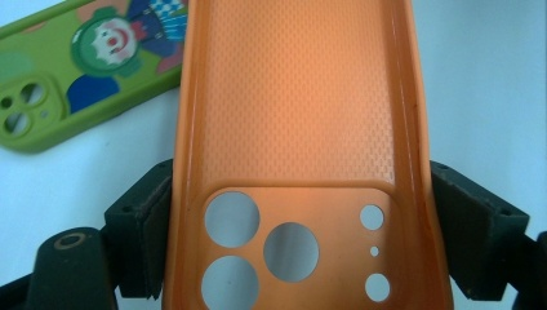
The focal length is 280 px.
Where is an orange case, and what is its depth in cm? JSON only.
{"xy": [302, 134], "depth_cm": 8.4}
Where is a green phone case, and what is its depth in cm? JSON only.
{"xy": [92, 53], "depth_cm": 16.0}
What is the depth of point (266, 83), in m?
0.088
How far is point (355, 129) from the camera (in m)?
0.085
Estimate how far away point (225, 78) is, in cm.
8.8
